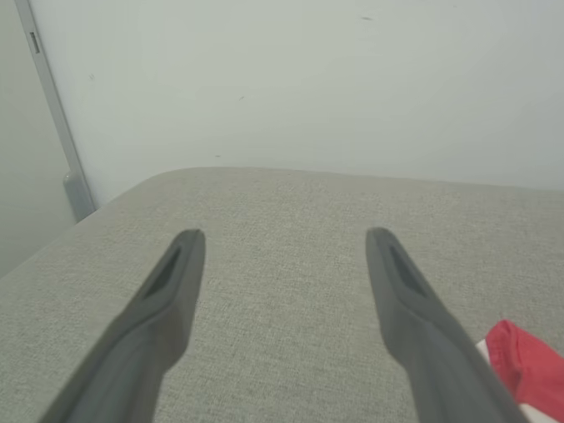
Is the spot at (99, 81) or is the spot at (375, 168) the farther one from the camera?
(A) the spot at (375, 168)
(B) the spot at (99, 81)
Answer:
(B)
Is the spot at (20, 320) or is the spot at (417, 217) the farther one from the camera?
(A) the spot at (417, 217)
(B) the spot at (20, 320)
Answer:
(A)
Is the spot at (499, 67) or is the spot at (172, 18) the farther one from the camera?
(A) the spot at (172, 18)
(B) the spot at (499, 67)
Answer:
(A)
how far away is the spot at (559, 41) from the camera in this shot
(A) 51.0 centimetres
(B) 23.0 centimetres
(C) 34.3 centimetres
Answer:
(A)
